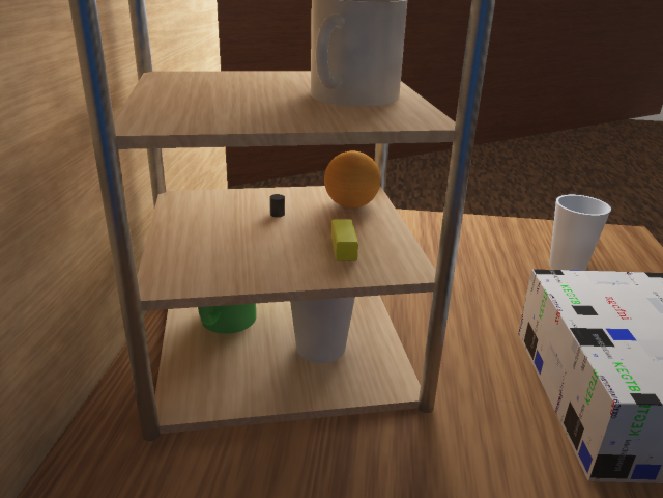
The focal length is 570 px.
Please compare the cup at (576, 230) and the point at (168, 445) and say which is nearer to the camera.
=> The point at (168, 445).
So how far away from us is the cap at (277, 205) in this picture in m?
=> Roughly 0.605 m.
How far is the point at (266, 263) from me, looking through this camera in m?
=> Roughly 0.522 m.
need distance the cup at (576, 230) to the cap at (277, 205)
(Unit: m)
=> Roughly 0.428 m.
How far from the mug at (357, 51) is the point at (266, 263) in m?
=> Roughly 0.201 m.
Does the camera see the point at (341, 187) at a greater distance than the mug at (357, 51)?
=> Yes.
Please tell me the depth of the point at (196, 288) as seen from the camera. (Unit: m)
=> Roughly 0.479 m.
